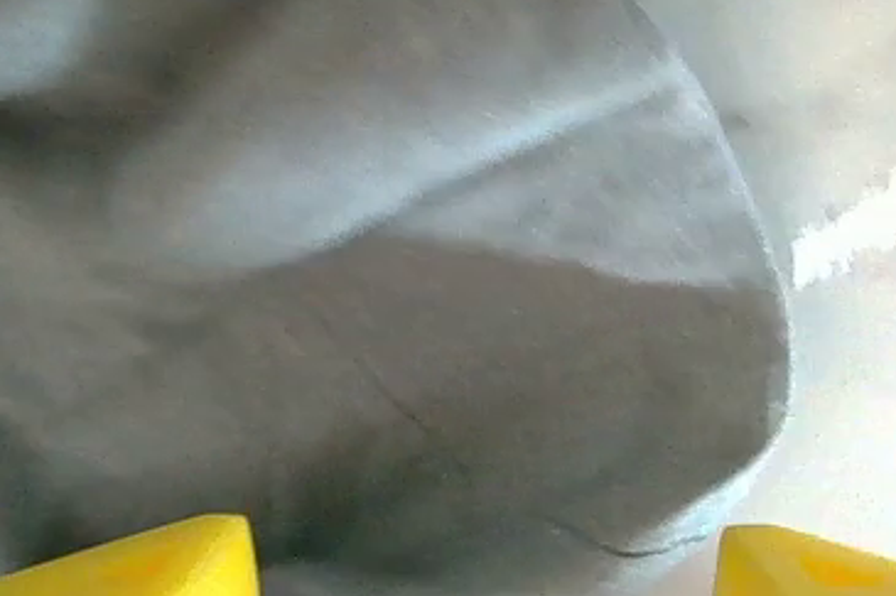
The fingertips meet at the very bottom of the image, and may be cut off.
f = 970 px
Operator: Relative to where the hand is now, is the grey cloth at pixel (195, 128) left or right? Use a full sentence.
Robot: With the gripper as reference, the grey cloth at pixel (195, 128) sits to the left.
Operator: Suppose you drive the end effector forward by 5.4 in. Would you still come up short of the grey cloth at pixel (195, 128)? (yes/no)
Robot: no
